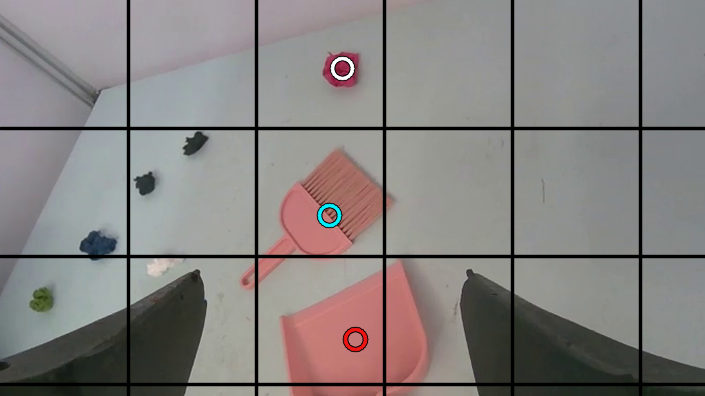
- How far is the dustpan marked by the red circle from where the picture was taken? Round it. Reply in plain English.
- Estimated at 44 cm.
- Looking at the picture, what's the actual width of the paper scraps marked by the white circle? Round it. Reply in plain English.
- Roughly 5 cm.
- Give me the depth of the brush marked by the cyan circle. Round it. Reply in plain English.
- The brush marked by the cyan circle sits about 52 cm away.
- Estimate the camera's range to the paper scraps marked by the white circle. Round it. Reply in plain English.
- Approximately 59 cm.
